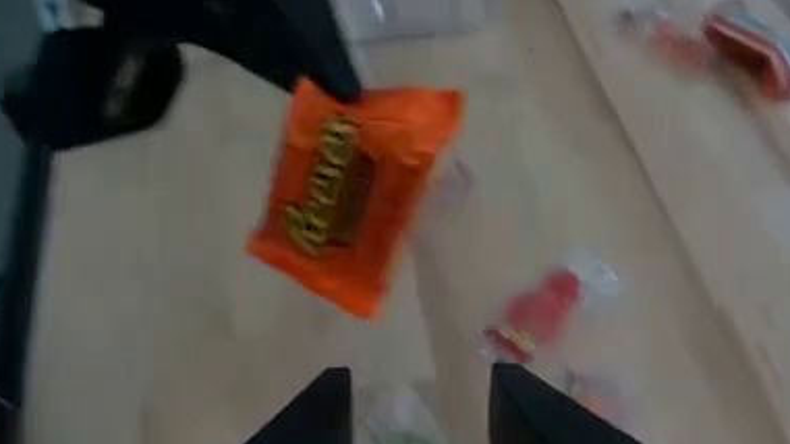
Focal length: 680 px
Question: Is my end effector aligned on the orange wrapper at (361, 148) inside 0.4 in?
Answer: no

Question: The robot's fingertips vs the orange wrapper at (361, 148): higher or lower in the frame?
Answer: lower

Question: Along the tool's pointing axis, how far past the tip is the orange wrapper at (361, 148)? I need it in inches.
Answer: 4 in

